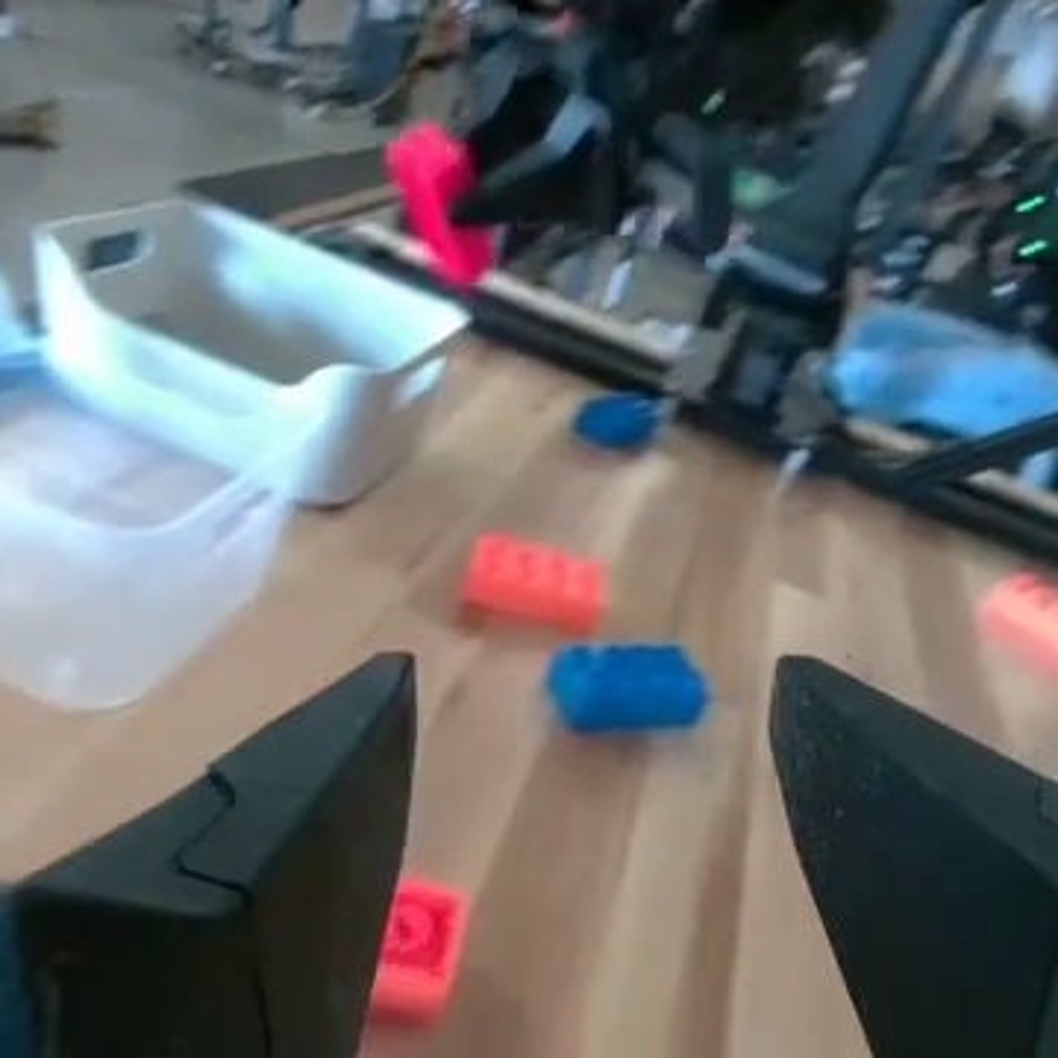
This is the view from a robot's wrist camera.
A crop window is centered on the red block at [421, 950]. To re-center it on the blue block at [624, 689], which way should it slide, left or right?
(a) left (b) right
(b)
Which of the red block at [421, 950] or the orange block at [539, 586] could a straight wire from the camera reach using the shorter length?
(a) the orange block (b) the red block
(b)
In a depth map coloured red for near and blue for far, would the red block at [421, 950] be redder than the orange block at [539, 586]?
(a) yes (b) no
(a)
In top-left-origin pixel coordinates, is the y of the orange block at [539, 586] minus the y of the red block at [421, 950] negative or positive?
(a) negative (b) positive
(a)
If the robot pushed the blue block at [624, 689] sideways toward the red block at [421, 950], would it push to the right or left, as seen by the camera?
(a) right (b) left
(b)
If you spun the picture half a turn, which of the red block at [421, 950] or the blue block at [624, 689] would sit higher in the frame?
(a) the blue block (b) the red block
(b)
